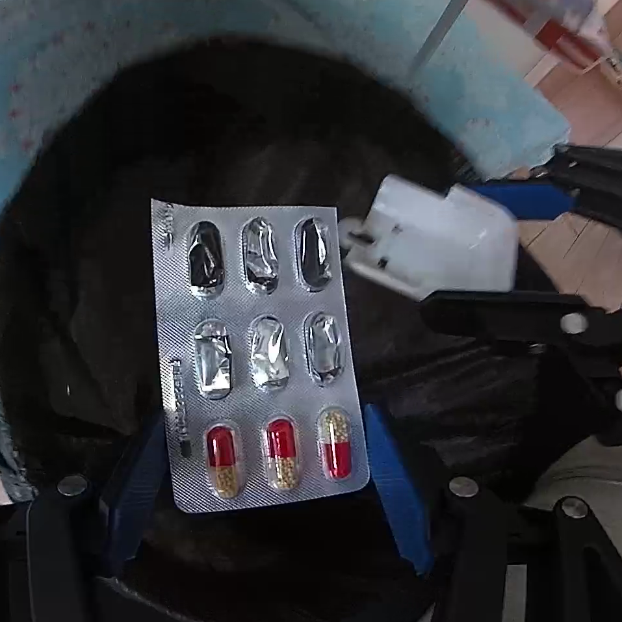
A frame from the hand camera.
1. Planning a pinch grasp: is the blister pack narrower than the 10 centimeters finger gap? Write 1 for yes and 0 for no.
1
2. please estimate depth for the blister pack
I need it in cm.
11
